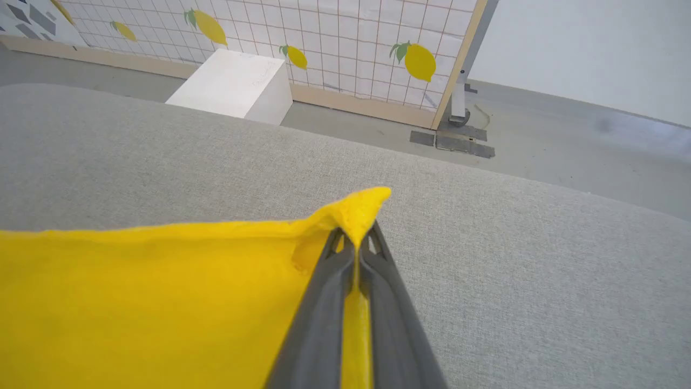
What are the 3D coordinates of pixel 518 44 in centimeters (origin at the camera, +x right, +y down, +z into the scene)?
(47.1, -40.8, 70.4)

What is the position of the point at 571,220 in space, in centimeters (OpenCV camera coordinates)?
(22.6, 2.6, 25.9)

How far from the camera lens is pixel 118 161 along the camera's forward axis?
275 mm

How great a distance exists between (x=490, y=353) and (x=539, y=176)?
711mm

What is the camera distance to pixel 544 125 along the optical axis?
0.835m

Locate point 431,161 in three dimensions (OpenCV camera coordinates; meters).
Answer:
(0.099, -0.038, 0.306)

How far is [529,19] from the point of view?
0.650 metres

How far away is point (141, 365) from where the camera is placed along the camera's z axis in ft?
0.566

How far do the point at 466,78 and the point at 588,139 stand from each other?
0.432 m

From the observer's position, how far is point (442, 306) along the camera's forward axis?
0.669 feet

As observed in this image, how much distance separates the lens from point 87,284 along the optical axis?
19.8 centimetres

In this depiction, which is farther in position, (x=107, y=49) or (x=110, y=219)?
(x=107, y=49)

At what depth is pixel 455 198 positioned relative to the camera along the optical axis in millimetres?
266

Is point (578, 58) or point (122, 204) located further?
point (578, 58)

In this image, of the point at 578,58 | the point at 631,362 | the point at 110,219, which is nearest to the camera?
the point at 631,362

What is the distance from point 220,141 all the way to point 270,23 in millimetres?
538

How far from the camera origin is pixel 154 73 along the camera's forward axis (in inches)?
36.92

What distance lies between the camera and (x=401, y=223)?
244mm

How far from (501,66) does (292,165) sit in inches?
30.88

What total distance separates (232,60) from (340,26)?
1.102 feet

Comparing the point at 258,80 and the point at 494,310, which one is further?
the point at 258,80

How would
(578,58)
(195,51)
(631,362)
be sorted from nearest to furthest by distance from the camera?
(631,362) < (578,58) < (195,51)

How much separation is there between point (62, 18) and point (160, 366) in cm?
127.4
